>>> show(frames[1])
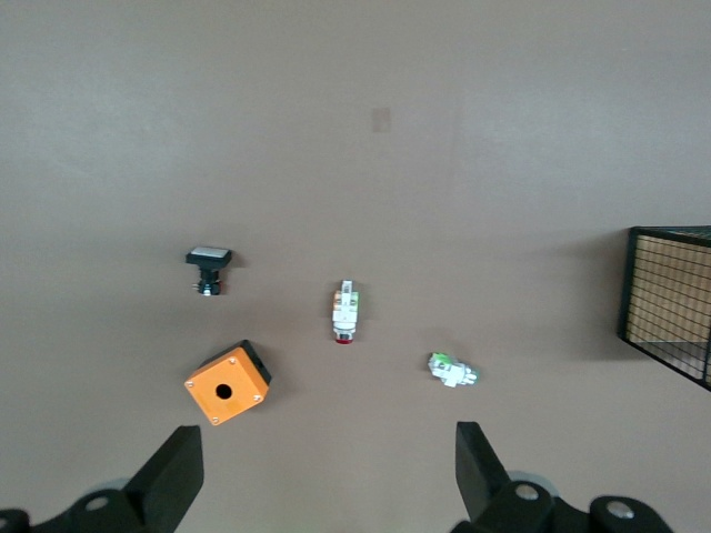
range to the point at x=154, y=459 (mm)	126
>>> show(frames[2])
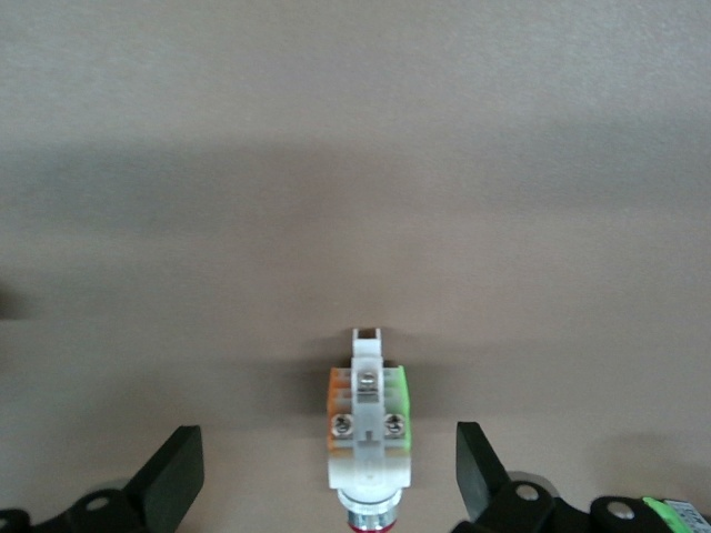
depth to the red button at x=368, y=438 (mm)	150
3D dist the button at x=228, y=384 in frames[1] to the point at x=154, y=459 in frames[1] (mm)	442
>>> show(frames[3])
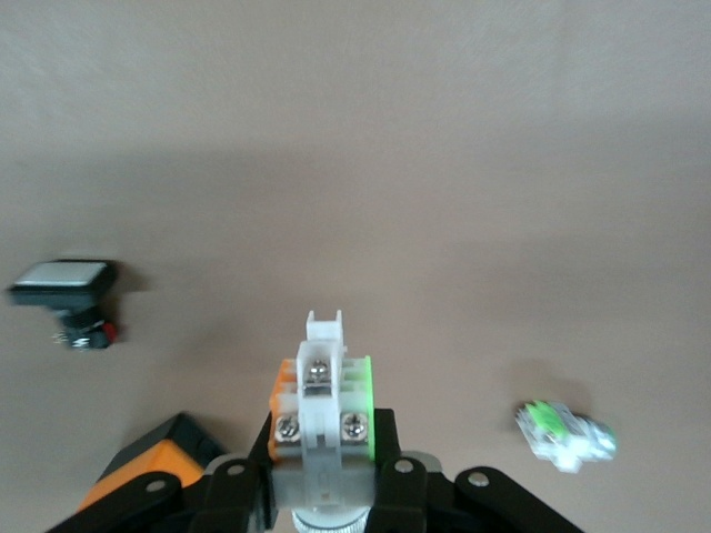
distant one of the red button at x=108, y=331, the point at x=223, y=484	red button at x=108, y=331
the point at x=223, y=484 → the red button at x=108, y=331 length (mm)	229
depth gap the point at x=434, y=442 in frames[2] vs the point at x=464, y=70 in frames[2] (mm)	54
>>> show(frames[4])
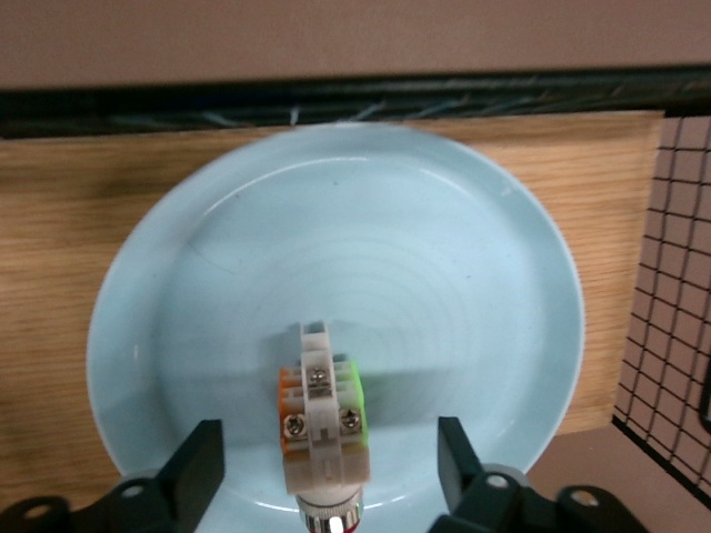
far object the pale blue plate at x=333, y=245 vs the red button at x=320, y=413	pale blue plate
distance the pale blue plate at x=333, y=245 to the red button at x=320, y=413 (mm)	61
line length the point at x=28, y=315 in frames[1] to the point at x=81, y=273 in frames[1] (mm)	101
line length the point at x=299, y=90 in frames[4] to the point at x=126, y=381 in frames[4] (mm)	134
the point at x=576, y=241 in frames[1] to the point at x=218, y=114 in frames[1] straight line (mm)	494
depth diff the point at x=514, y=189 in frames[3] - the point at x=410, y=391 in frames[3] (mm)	-57
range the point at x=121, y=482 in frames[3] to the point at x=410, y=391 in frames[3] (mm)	206
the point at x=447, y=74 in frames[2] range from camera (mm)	141
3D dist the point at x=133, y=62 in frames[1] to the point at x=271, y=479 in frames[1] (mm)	601
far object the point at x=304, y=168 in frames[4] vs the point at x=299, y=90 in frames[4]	point at x=304, y=168 in frames[4]
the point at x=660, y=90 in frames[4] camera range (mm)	80
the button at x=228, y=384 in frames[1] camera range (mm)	545
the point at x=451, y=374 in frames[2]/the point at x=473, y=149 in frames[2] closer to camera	point at x=473, y=149 in frames[2]
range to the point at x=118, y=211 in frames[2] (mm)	156
